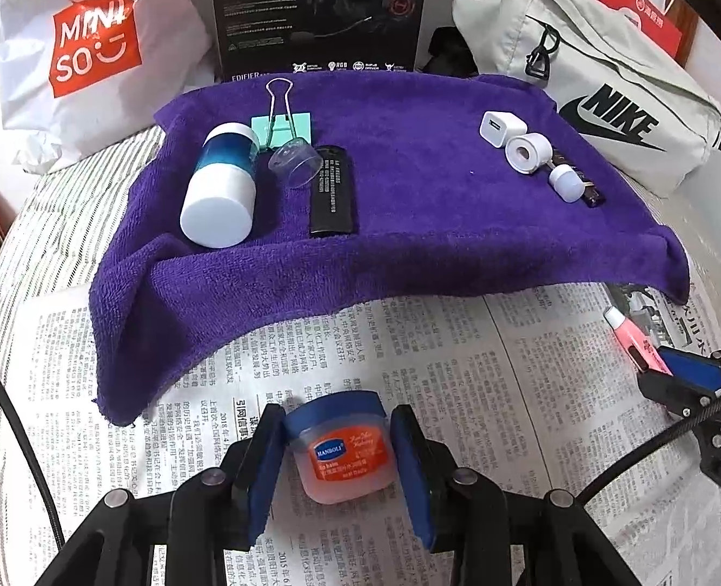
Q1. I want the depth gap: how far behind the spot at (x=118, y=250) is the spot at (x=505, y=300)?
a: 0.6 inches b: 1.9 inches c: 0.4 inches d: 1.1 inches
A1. b

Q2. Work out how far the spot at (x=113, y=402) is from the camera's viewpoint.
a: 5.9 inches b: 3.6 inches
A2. b

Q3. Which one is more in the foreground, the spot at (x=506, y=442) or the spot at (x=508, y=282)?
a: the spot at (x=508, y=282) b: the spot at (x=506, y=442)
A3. b

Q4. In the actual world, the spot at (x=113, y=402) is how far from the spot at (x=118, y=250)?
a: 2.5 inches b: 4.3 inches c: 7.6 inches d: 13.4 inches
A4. a

